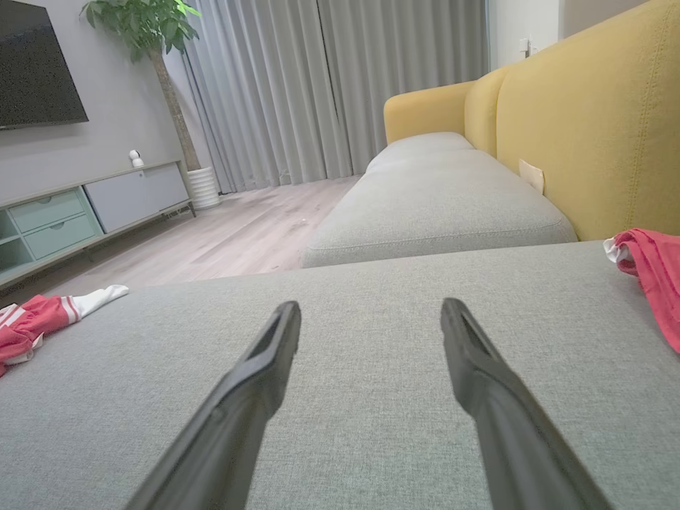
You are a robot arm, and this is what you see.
### Which is farther away in this picture, the surface at x=373, y=185 or the surface at x=147, y=179?
The surface at x=147, y=179, by depth.

### Which one is less deep in the scene, the surface at x=188, y=138 or the surface at x=47, y=44?
the surface at x=47, y=44

### How far does the camera sit from the surface at x=146, y=200?
Roughly 9.0ft.

### How far away does the surface at x=300, y=69 sit from the point where this was shot?
About 12.2ft.

### How far away does the surface at x=155, y=209 sit from the point where this was shot?
9.3ft, roughly.

